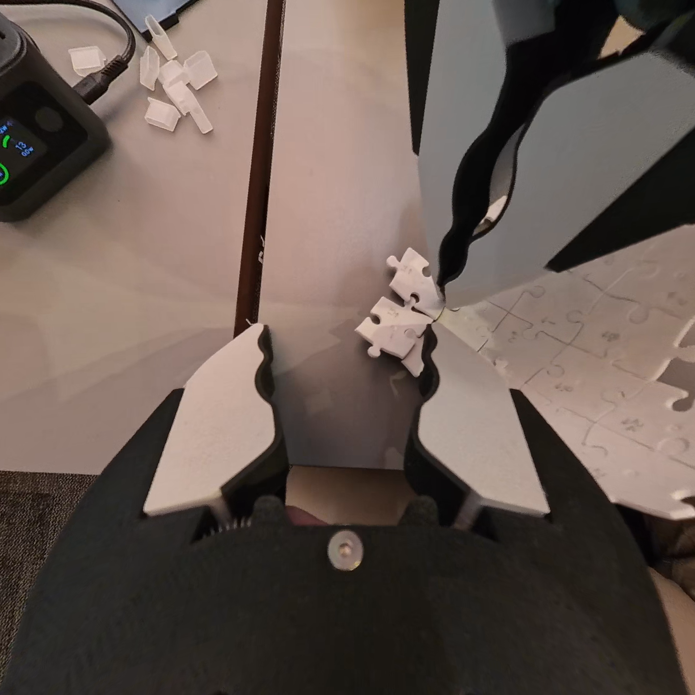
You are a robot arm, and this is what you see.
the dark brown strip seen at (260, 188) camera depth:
17cm
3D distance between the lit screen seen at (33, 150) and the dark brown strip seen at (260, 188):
10cm
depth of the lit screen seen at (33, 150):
14cm
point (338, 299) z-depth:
15cm
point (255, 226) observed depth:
17cm
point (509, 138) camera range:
8cm
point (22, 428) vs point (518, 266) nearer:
point (518, 266)
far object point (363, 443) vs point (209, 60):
point (209, 60)
